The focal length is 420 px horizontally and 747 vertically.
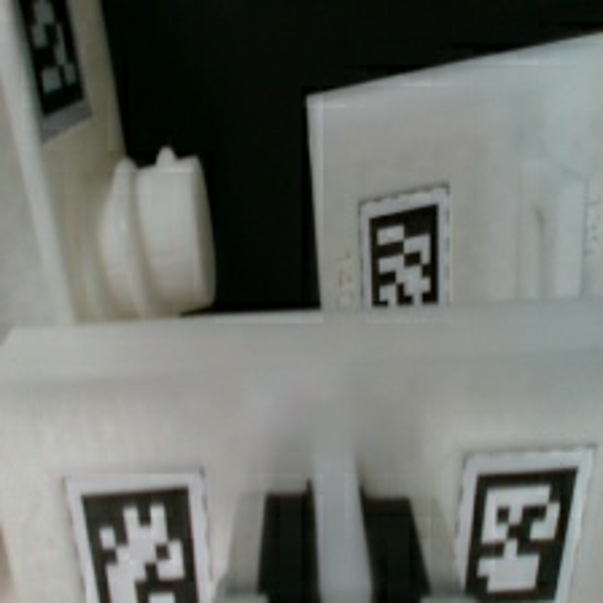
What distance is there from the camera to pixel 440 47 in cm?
12.5

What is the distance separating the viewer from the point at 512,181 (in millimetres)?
122

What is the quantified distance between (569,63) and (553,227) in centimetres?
2.5

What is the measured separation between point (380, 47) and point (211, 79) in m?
0.049

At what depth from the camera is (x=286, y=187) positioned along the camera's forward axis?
13.1 centimetres

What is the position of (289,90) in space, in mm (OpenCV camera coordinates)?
(-5, -34, 125)

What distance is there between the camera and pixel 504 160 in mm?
121

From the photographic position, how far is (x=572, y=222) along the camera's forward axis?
4.68 inches

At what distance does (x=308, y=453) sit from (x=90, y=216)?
0.061 meters

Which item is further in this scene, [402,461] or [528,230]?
[528,230]

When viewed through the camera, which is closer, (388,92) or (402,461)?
(402,461)

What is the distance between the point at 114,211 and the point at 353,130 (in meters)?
0.062

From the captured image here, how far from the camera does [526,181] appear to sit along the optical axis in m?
0.123

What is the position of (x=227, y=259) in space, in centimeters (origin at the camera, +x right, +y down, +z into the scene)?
(-2.5, -0.7, 13.4)

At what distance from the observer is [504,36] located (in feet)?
0.412

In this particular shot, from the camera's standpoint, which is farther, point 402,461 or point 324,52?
point 324,52

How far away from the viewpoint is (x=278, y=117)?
0.126 metres
